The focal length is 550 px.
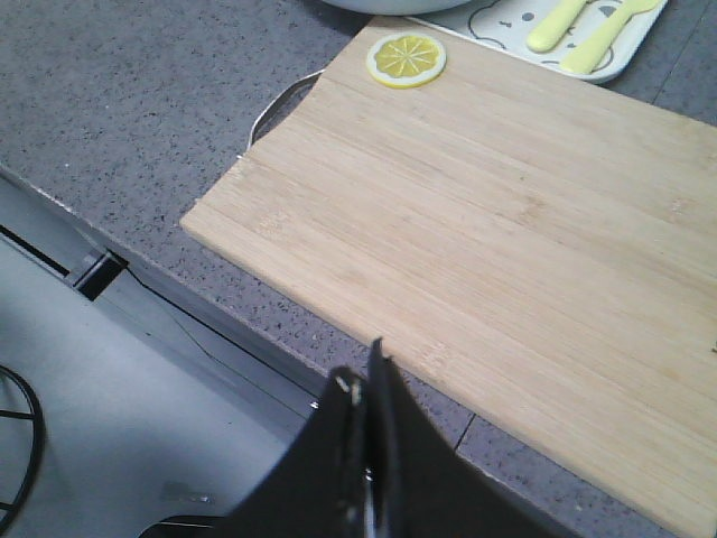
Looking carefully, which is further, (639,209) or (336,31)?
(336,31)

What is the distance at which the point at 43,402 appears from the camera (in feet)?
3.949

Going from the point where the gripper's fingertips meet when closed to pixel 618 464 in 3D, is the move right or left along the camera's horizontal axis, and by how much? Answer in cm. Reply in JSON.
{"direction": "right", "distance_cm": 12.0}

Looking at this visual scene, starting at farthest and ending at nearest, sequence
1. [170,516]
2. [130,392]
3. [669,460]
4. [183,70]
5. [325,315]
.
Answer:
[130,392] > [170,516] > [183,70] > [325,315] > [669,460]

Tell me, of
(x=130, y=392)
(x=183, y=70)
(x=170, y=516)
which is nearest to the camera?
(x=183, y=70)

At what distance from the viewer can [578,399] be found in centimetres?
27.7

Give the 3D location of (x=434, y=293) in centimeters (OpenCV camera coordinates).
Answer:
(4.5, 2.1, 31.4)

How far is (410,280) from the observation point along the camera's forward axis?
320mm

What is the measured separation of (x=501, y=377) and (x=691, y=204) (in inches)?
6.23

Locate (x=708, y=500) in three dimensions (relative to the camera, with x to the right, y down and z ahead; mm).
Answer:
(159, 110, 249)

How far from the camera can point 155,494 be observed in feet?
3.557

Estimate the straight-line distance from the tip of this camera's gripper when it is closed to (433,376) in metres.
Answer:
0.182

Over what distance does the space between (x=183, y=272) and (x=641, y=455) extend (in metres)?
0.275

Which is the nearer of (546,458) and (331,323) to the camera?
(546,458)

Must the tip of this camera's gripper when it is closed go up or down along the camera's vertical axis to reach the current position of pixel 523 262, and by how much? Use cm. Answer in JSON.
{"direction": "up", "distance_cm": 2.8}

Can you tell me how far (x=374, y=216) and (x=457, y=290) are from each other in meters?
0.071

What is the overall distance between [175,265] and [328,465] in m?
0.305

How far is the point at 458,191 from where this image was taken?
0.348 meters

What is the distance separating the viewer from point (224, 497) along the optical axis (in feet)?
3.504

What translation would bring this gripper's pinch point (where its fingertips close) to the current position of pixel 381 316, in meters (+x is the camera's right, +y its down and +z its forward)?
(0.012, 0.002, 0.194)

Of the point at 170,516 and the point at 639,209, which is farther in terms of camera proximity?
the point at 170,516

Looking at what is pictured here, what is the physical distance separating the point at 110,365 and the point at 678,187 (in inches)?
47.10

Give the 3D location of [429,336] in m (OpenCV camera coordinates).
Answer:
(0.041, 0.044, 0.301)

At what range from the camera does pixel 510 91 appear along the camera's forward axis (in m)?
0.386

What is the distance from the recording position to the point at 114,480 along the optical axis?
3.632ft

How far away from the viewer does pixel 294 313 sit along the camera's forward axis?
1.093 feet

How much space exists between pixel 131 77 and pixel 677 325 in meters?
0.428
